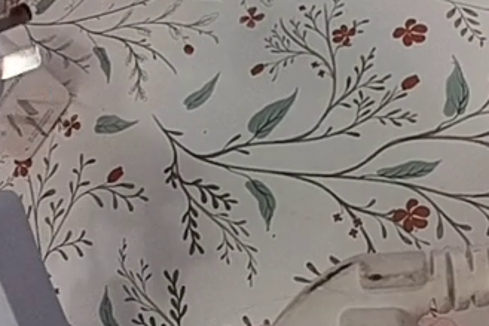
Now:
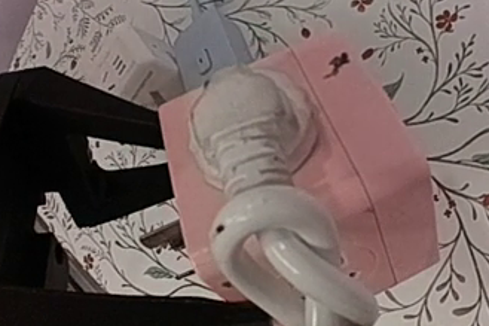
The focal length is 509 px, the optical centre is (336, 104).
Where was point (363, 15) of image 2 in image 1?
[253, 31]
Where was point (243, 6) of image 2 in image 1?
[120, 23]
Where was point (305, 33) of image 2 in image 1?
[188, 49]
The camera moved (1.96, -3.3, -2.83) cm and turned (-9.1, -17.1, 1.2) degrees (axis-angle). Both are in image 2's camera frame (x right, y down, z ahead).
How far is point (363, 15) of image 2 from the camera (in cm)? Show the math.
Same point in image 1: (253, 31)
Lens distortion: small
Corrected for the turn = (253, 31) rotated by (9.1, 17.1, -1.2) degrees = (404, -54)
Disparity in y = -54 - 15 = -69 px
Pixels from centre = -54 - 104 = -158 px
Depth = (focal length * move down - pixels from centre * move ahead) / disparity = (509 * (-3.3) - (-158) * (-2.83)) / (-69) = (-1679.7 - 447.14) / (-69) = -2126.84 / (-69) = 30.8 cm
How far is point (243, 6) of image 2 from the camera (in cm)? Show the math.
Same point in image 1: (120, 23)
Lens distortion: too large to triangulate
Depth by eye ≈ 36.0 cm
